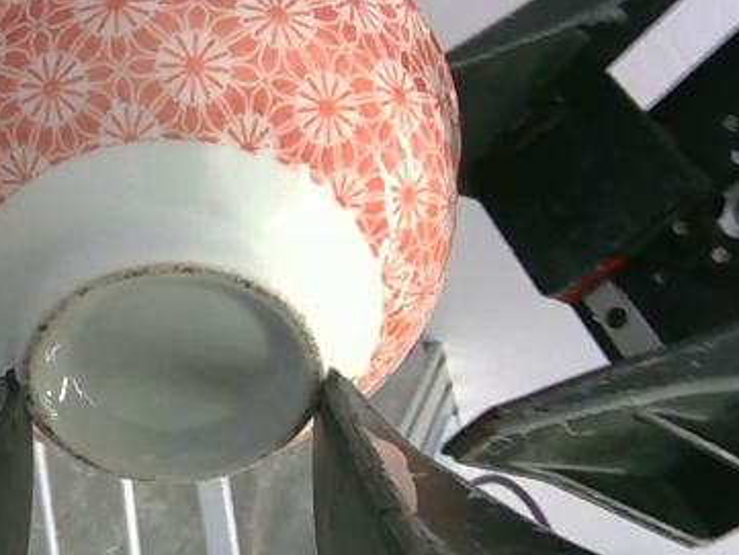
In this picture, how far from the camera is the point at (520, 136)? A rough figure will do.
The depth is 25 cm.
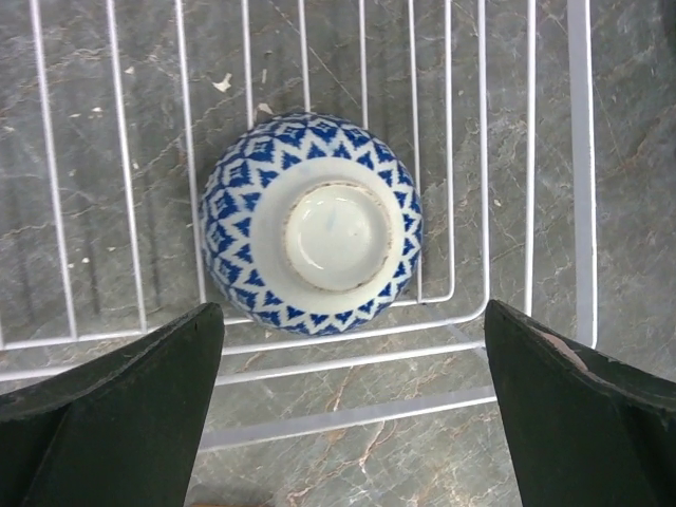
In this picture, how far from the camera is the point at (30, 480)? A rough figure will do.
The depth is 6 cm.
